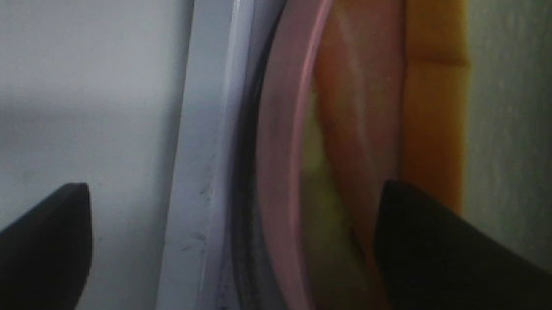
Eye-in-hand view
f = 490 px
sideways offset of the round pink plate at pixel column 289, row 120 from fingertips - right 0.016 m
measured fingertip distance to the sandwich at pixel column 433, row 69 - 0.083 m
fingertips to the round pink plate at pixel column 289, row 120 along approach axis - 0.024 m
Aim at the round pink plate at pixel column 289, row 120 image vertical direction - up
